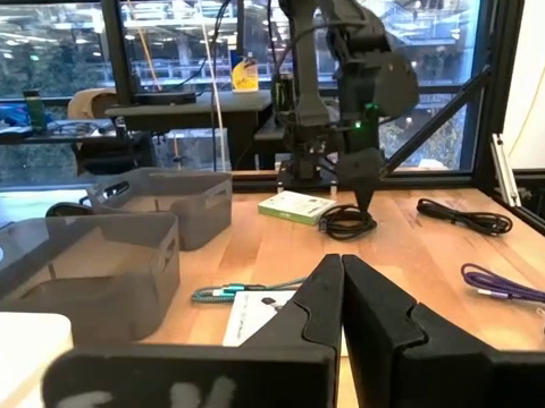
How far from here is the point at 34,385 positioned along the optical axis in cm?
22.4

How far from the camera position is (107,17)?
1019 millimetres

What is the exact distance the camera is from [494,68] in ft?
2.131

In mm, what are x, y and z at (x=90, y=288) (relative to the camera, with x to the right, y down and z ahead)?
(-218, 102, 454)

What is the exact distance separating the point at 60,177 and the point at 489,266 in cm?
393.6

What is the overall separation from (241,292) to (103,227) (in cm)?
19.5

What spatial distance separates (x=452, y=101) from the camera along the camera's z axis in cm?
67.1

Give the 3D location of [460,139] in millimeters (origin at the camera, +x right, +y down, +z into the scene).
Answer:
(385, -131, 727)

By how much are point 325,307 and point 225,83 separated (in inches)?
61.72

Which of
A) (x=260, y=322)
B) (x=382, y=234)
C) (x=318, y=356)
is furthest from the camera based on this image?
(x=382, y=234)

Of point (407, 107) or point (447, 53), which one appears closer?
point (407, 107)

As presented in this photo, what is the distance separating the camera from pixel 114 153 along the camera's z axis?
293.6cm

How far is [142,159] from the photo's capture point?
2.171 metres

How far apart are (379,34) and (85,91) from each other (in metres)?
3.127

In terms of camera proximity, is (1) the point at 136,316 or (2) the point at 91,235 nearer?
(1) the point at 136,316

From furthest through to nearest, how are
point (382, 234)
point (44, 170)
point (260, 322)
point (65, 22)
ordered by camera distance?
point (44, 170) > point (65, 22) > point (382, 234) > point (260, 322)

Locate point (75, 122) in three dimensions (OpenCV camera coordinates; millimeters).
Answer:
(-1170, -483, 2270)

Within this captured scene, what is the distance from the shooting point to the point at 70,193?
3598 millimetres

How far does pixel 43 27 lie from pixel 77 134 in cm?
185.6

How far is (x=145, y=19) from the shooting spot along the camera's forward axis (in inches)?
116.58

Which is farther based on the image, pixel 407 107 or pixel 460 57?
pixel 460 57

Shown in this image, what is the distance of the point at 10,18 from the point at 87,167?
140.0cm

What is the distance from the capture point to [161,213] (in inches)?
17.80
